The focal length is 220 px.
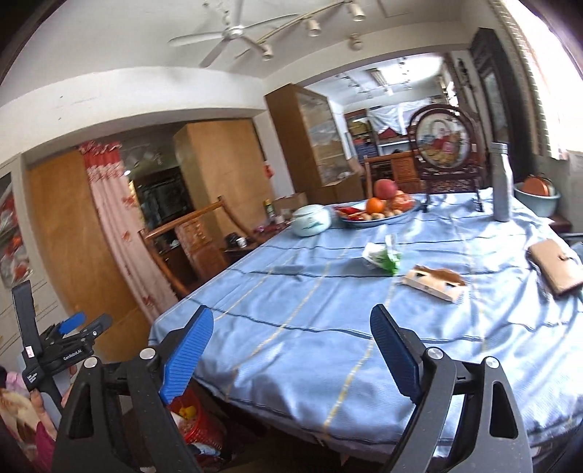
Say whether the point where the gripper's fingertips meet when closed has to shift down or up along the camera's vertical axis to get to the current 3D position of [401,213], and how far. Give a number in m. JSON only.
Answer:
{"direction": "up", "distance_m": 0.141}

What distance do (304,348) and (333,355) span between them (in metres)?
0.044

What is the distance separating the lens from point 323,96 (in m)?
2.949

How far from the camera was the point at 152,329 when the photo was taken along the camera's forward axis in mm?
449

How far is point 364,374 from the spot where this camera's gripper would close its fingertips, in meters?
0.154

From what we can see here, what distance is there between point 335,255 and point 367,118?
487.2cm

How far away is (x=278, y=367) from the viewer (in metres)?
0.256

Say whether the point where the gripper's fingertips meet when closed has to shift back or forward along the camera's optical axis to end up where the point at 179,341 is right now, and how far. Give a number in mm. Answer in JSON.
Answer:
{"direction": "back", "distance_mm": 49}

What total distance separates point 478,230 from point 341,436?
555mm

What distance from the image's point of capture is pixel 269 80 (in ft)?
7.593

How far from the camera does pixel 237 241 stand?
6.933ft

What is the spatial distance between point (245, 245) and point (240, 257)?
12.4 centimetres

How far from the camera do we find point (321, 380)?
0.223m

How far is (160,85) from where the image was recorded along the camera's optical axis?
123.5cm

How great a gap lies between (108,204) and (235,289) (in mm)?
1537

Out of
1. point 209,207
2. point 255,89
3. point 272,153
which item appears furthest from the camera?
point 272,153

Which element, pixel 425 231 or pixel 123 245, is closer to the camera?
pixel 425 231

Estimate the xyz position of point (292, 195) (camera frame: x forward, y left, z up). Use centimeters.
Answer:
(264.8, 1.2, 61.1)

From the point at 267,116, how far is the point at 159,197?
2092 mm

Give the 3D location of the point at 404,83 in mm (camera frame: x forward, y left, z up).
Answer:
(3364, -2339, 3443)

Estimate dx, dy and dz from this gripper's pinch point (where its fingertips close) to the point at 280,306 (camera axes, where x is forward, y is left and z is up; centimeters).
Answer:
(28.5, 2.7, -7.8)

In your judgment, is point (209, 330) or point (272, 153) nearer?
point (209, 330)

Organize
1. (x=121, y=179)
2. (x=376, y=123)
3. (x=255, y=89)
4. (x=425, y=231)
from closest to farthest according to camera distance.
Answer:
(x=425, y=231) < (x=121, y=179) < (x=255, y=89) < (x=376, y=123)

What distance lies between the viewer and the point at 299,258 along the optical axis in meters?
0.589

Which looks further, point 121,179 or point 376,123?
point 376,123

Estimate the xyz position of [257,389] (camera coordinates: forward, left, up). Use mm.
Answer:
(236, 45, -179)

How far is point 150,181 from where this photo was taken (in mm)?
2717
